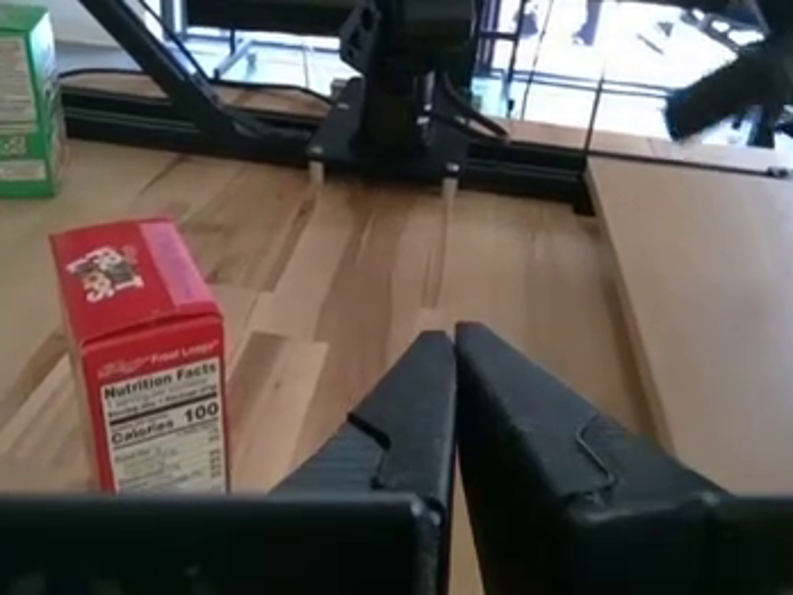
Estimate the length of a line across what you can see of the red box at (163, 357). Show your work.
Actual size ≈ 4.3 cm
Edge pixels: (76, 373), (224, 347)
Apparent size = √((224 − 76)² + (373 − 347)²) = 150 px
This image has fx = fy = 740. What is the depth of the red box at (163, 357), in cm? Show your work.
Depth = focal length × actual size / apparent size = 740 × 4.3 / 150 = 21.2 cm
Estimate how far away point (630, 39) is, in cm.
336.5
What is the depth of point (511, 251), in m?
0.516
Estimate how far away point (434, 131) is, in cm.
62.1
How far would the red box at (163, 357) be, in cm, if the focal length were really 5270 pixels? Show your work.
Depth = focal length × actual size / apparent size = 5270 × 4.3 / 150 = 151.1 cm
